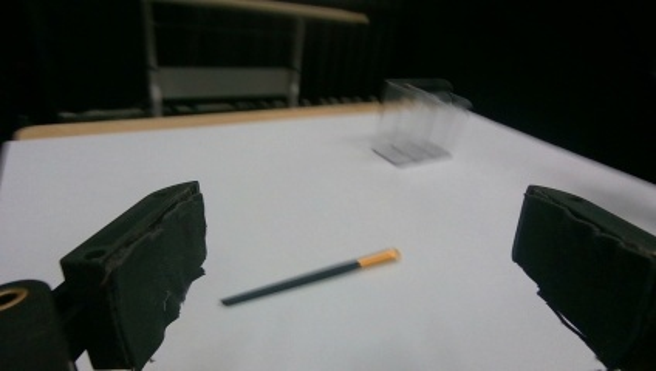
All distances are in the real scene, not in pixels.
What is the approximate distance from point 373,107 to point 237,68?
130.2 cm

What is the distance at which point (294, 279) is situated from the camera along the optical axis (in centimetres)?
25.5

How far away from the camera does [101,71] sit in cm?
169.9

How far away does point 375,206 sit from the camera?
369 mm

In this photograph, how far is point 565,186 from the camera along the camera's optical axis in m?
0.496

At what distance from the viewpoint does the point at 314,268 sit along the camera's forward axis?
0.273 metres

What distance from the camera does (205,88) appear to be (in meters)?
1.770

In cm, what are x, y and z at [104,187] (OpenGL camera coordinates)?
(-21.6, -0.2, -32.3)

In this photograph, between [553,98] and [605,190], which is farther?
[553,98]

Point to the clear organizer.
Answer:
[413, 125]

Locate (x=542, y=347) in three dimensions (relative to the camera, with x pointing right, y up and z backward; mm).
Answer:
(153, -115, -238)

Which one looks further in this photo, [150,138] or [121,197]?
[150,138]

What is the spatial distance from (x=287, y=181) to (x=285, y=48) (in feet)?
6.704

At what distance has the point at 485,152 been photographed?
56.9 centimetres

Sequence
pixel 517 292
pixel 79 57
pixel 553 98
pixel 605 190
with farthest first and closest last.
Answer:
pixel 79 57 → pixel 553 98 → pixel 605 190 → pixel 517 292

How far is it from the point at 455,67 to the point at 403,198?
56.41 inches

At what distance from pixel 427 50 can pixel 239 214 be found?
1.541 metres

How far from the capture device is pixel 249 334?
0.213 metres
